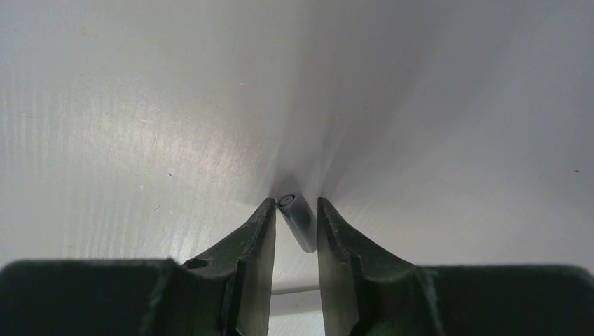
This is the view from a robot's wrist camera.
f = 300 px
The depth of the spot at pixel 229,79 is 12 centimeters.
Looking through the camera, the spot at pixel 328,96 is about 13 centimeters away.
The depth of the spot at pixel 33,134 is 13 centimeters.
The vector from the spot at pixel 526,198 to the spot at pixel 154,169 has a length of 19 centimeters.
